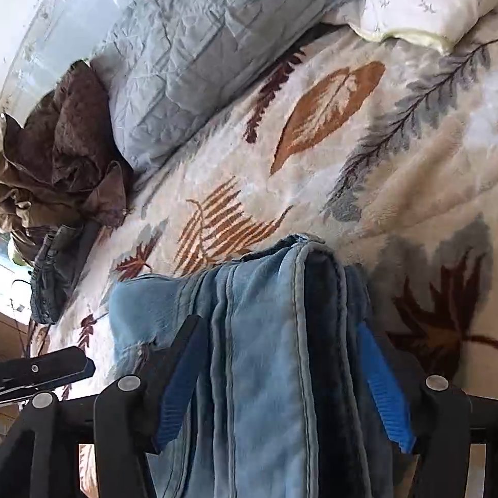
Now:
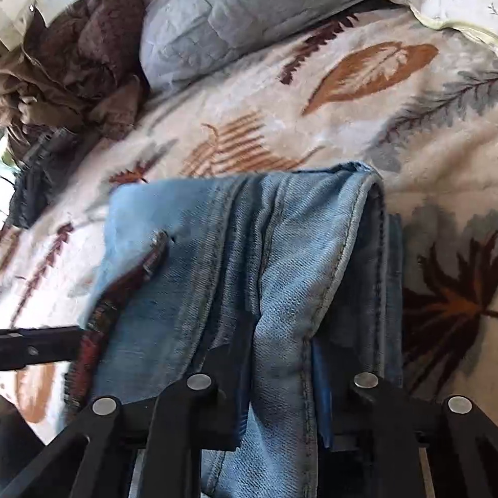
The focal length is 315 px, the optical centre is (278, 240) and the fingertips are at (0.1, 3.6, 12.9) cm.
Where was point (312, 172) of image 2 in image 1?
[255, 257]
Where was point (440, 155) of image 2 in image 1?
[399, 187]
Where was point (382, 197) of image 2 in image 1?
[332, 257]
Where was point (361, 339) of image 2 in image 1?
[334, 396]
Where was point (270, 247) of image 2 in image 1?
[231, 337]
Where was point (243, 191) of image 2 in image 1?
[200, 292]
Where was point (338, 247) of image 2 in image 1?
[291, 325]
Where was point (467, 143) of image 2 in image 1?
[424, 165]
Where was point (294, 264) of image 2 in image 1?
[256, 349]
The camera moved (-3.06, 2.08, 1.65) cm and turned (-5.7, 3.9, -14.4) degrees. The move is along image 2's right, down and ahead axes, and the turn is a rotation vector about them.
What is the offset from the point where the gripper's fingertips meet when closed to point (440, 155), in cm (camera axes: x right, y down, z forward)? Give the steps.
In image 1: (399, 187)
Lens distortion: too large to triangulate
Estimated depth ≈ 18.2 cm
Right of the camera ≈ 10.7 cm
Down from the camera ≈ -5.6 cm
Offset = (right, down, depth) − fingertips = (10.7, -5.6, 18.2) − (0.1, 3.6, 12.9) = (10.6, -9.2, 5.3) cm
Between the fingers? no
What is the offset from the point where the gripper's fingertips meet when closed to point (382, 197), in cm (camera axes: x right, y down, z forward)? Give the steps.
In image 1: (332, 257)
Lens distortion: small
Without the rotation = (332, 257) rotated by (5.7, -3.9, 14.4) degrees = (308, 236)
Disparity in x = 308 − 382 = -74 px
Pixels from centre = 308 − 278 = 30 px
Depth = (focal length × move right − pixels from centre × move ahead) ÷ disparity = (315 × (-3.06) − 30 × 1.65) ÷ (-74) = (-963.9 − 49.5) ÷ (-74) = -1013.4 ÷ (-74) = 13.7 cm
Right of the camera ≈ 4.7 cm
Down from the camera ≈ -1.9 cm
Offset = (right, down, depth) − fingertips = (4.7, -1.9, 13.7) − (0.1, 3.6, 12.9) = (4.6, -5.5, 0.8) cm
Between the fingers? no
